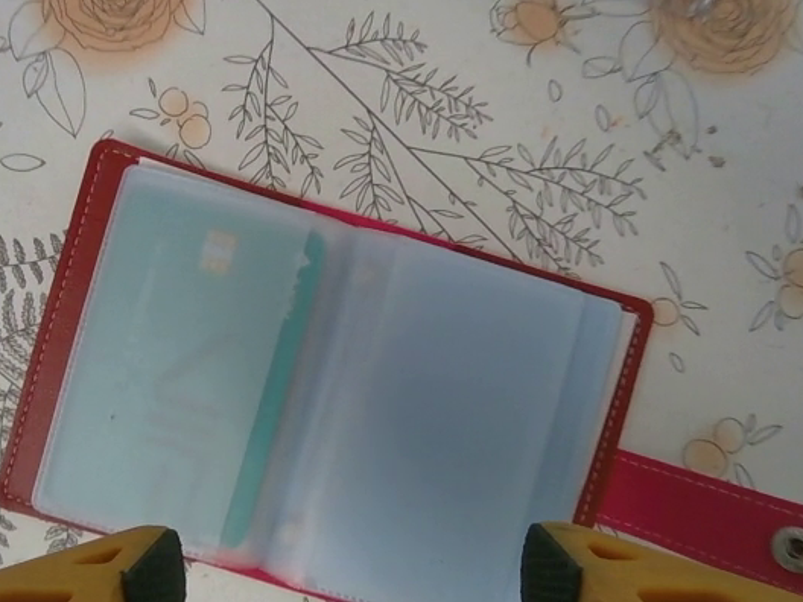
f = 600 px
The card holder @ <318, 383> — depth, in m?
~0.161 m
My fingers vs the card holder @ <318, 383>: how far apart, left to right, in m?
left 0.009 m
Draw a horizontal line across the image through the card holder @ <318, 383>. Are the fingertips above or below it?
below
